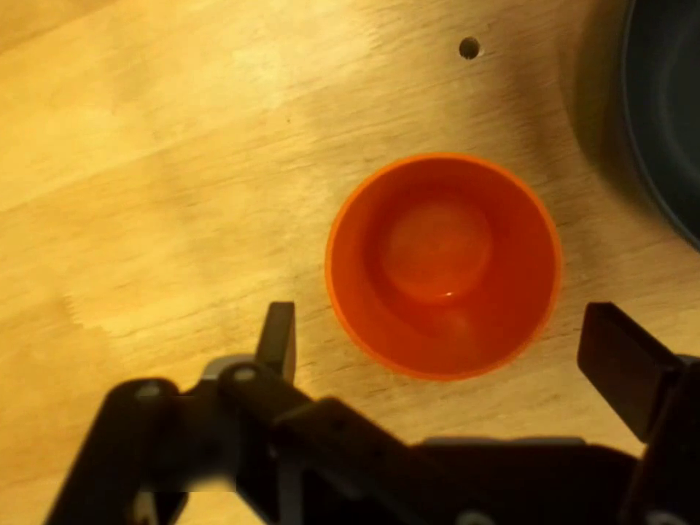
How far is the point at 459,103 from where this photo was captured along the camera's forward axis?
0.26 meters

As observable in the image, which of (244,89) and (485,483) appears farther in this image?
(244,89)

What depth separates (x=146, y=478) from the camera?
8.4cm

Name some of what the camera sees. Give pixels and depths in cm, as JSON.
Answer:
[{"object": "orange cup", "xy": [445, 266], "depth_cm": 26.7}]

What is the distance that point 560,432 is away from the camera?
270 millimetres

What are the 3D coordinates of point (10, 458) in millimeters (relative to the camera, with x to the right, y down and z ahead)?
(-207, 119, 322)

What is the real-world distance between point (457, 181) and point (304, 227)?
8.5cm

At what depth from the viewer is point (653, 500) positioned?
7.3 cm

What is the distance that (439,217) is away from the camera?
264mm

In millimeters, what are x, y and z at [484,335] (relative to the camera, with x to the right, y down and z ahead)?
(57, 31, 227)

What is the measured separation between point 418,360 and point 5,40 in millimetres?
280

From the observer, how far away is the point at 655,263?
25.4 cm

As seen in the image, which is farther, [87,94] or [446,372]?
[87,94]

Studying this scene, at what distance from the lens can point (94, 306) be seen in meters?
0.30

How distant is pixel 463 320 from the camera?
24.8cm

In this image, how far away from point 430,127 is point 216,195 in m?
0.12

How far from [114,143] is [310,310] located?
140 millimetres

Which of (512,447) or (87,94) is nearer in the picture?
(512,447)
